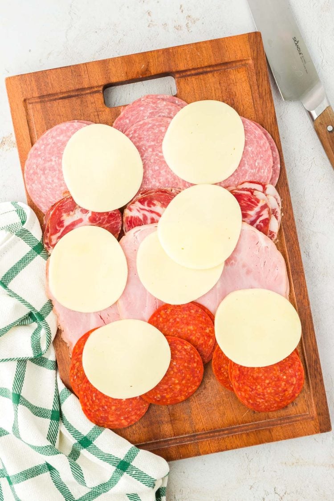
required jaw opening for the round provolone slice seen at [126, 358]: 9.4 cm
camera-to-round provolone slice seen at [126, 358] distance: 68.4 cm
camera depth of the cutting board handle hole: 74.2 cm
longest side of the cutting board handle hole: 8.7 cm
